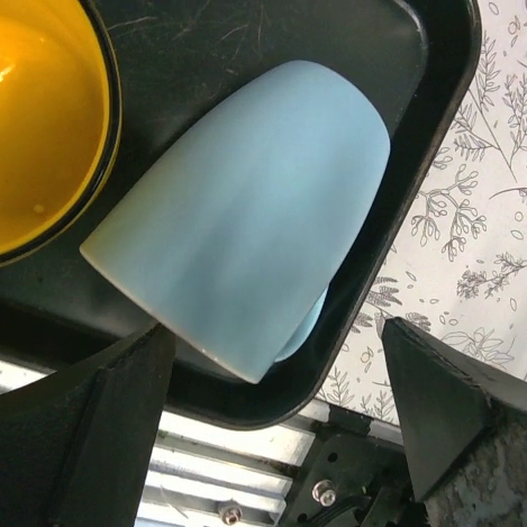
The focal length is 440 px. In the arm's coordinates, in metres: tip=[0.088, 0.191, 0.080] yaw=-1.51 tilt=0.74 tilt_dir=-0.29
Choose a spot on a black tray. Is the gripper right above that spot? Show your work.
Black tray: pixel (189, 53)
Going straight down, the gripper lands at: (275, 325)
Error right in the picture ~ -0.019 m
Error up in the picture ~ 0.105 m
Picture right, in the arm's axes = (cos(yaw), sin(yaw)) = (cos(-1.51), sin(-1.51)) = (0.061, -0.998)
Picture up, in the arm's axes = (-sin(yaw), cos(yaw)) = (0.998, 0.061)
Move = error right * picture right + error up * picture up = -0.019 * (0.061, -0.998) + 0.105 * (0.998, 0.061) = (0.104, 0.025) m
Goal = tip + move = (0.088, 0.191) + (0.104, 0.025) = (0.192, 0.216) m
Distance to move = sqrt(0.104**2 + 0.025**2) = 0.107 m
Lined up (within 0.02 m)? 0.107 >= 0.02, so no
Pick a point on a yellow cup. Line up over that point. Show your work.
Yellow cup: pixel (19, 84)
Going straight down, the gripper lands at: (275, 325)
Error right in the picture ~ -0.086 m
Error up in the picture ~ 0.086 m
Picture right, in the arm's axes = (cos(yaw), sin(yaw)) = (cos(-1.51), sin(-1.51)) = (0.061, -0.998)
Picture up, in the arm's axes = (-sin(yaw), cos(yaw)) = (0.998, 0.061)
Move = error right * picture right + error up * picture up = -0.086 * (0.061, -0.998) + 0.086 * (0.998, 0.061) = (0.081, 0.091) m
Goal = tip + move = (0.088, 0.191) + (0.081, 0.091) = (0.169, 0.282) m
Distance to move = sqrt(0.081**2 + 0.091**2) = 0.122 m
Already lined up (within 0.02 m)? 0.122 >= 0.02, so no
